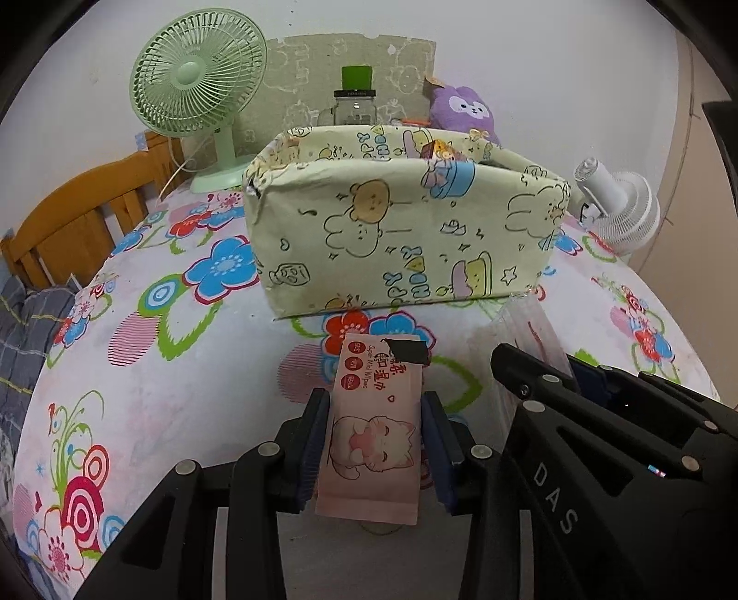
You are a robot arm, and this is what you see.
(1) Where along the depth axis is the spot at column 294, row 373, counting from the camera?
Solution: 152 millimetres
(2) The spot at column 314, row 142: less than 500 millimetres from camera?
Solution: yes
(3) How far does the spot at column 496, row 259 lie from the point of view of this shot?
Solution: 168 millimetres
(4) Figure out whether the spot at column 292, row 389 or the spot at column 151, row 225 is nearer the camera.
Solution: the spot at column 292, row 389
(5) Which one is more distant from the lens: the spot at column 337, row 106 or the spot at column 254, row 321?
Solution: the spot at column 337, row 106
